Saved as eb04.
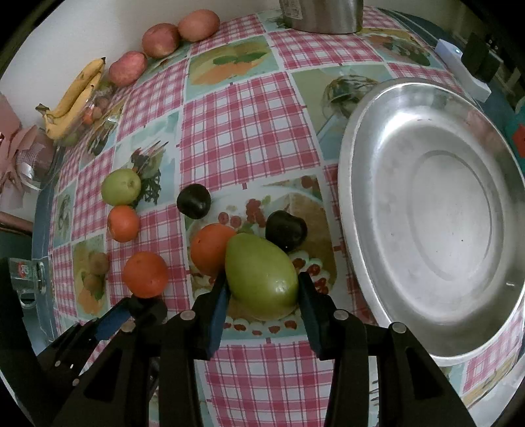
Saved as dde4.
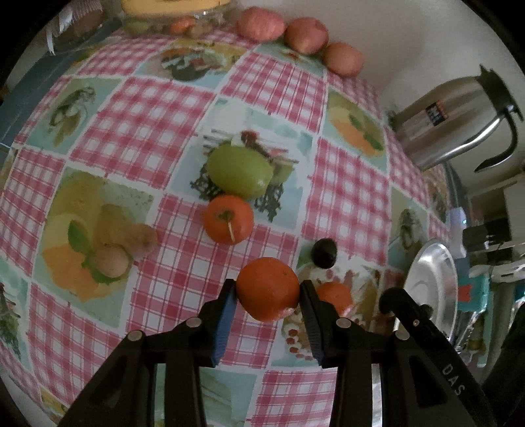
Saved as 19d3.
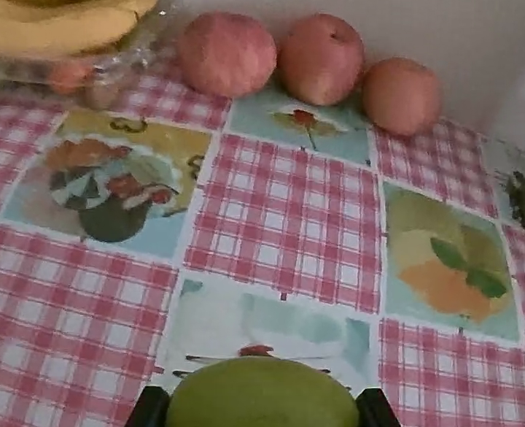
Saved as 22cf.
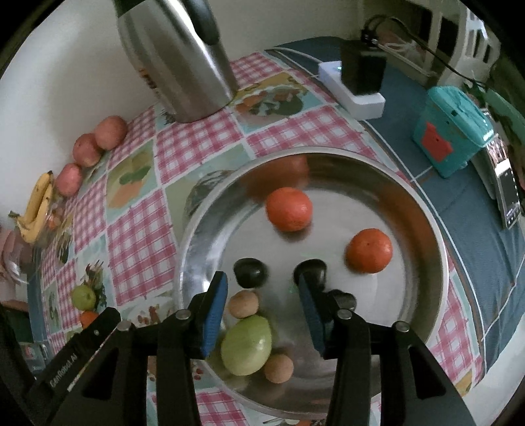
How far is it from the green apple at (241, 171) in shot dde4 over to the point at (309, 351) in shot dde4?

approx. 16.8cm

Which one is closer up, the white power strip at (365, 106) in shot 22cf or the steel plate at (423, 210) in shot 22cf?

the steel plate

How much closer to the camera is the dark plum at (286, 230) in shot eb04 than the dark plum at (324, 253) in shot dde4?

3.8cm

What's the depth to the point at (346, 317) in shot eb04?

approx. 7.2cm

